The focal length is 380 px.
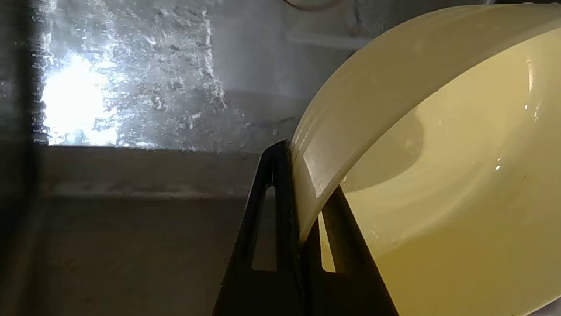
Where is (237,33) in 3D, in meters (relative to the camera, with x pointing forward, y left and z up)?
(0.372, 0.042, 0.121)

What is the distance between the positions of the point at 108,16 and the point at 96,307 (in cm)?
23.7

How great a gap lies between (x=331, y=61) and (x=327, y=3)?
0.197 feet

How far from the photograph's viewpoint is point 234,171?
0.428 m

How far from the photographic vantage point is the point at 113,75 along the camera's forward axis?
339mm

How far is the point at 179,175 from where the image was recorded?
0.401 m

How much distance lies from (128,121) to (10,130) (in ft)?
0.338

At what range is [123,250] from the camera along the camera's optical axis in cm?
31.7

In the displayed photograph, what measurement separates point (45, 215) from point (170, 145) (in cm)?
13.2

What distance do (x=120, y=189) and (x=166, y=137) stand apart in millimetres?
72

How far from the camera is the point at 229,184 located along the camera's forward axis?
1.409ft

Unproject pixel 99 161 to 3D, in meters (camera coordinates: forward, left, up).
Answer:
(0.361, 0.178, -0.003)

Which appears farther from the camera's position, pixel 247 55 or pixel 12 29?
pixel 247 55

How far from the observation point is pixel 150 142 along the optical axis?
0.376 metres

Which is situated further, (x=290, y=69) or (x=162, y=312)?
(x=290, y=69)

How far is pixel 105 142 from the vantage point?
357mm

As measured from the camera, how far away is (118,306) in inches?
10.37

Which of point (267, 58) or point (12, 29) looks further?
point (267, 58)

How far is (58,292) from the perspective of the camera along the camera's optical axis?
256 millimetres

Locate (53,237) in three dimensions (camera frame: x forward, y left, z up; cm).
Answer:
(30.2, 19.1, -6.7)

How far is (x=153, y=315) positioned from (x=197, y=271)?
0.062 meters
